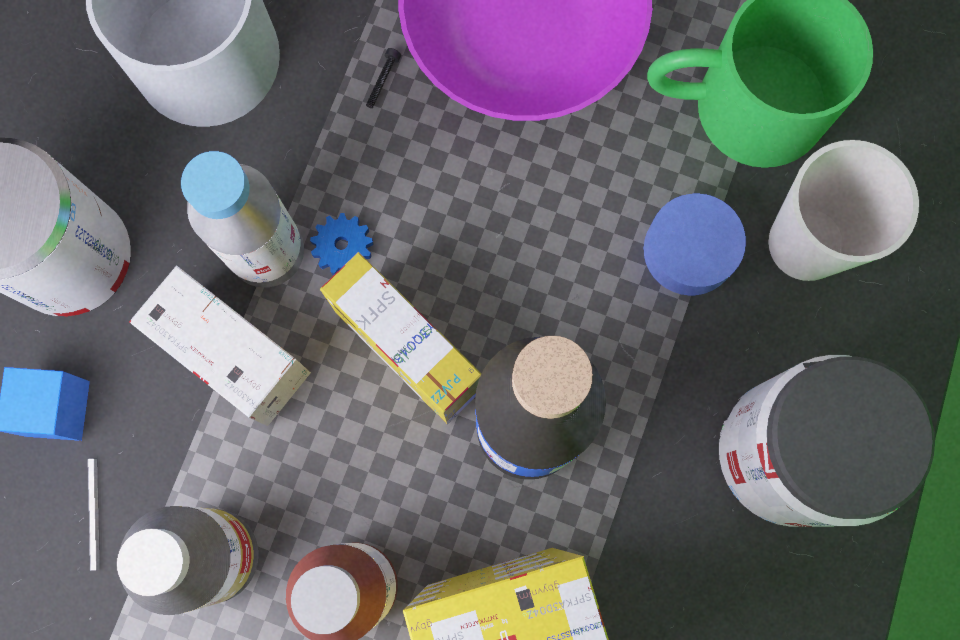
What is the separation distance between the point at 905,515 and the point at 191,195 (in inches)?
16.93

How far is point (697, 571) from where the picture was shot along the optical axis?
25.79 inches

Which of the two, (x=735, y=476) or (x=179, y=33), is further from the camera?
(x=179, y=33)

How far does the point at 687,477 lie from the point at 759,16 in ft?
0.871

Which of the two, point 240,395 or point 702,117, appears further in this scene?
point 702,117

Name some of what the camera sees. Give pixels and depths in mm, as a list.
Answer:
- bolt [391,58]: 700 mm

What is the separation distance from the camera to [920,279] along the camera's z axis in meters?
0.685

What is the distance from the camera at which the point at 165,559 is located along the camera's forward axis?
53.3 cm

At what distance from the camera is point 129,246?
0.682m

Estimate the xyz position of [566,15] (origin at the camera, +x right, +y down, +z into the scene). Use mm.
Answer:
(53, -186, 708)

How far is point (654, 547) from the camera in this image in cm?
65.7

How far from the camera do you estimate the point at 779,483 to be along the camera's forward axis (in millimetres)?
564

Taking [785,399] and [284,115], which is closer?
[785,399]

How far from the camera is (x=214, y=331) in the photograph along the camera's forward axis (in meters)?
0.621

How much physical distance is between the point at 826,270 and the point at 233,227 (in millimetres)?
318

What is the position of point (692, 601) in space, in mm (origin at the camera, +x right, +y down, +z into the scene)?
(119, 158, 652)

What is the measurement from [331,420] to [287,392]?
0.032 meters

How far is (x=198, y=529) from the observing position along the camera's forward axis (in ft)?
1.848
